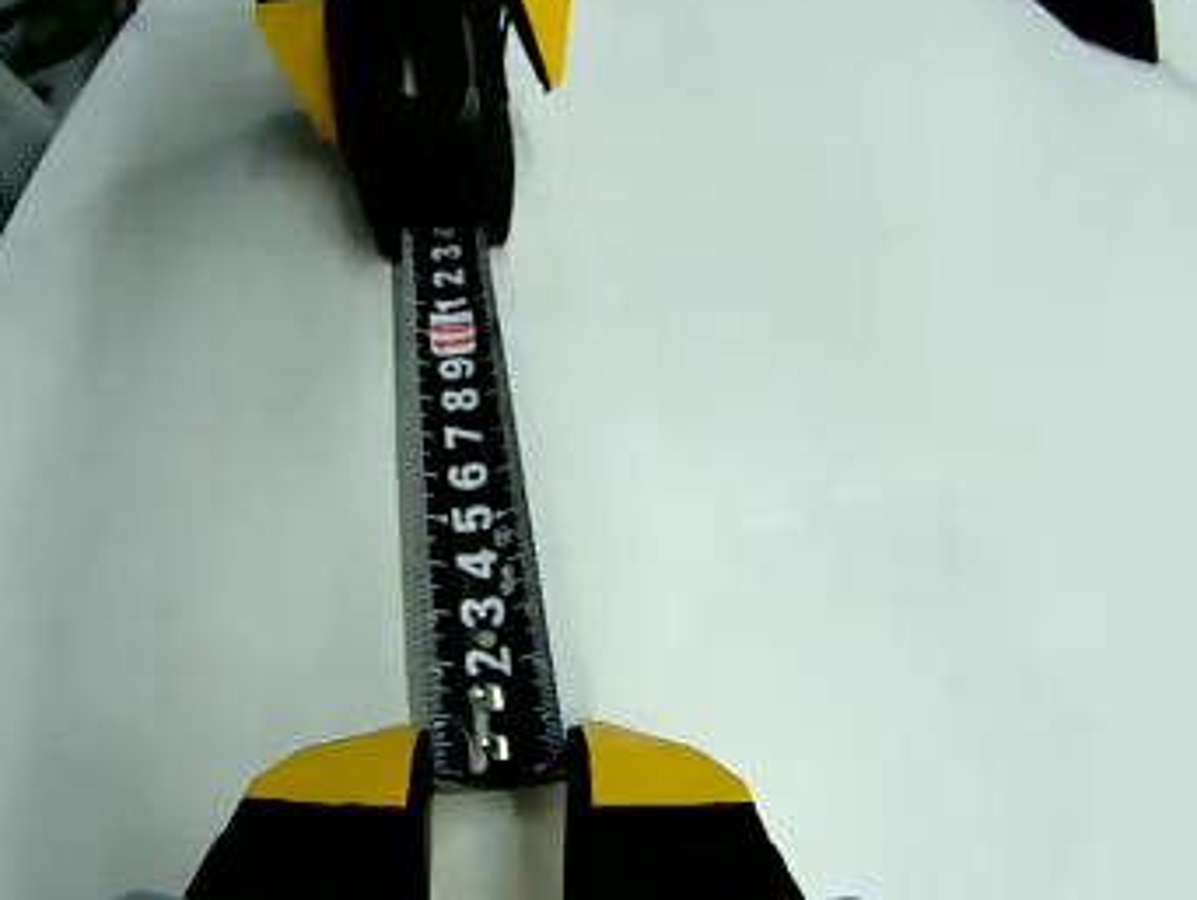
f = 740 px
Input: open gripper how much for the tape measure (inches)? Round it. Digits only.
Output: 1
